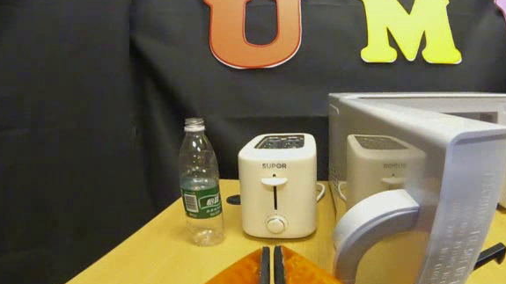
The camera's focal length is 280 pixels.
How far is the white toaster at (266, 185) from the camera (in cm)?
39.1
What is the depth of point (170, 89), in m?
0.73
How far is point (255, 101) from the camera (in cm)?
73.7
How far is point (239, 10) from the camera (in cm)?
72.1
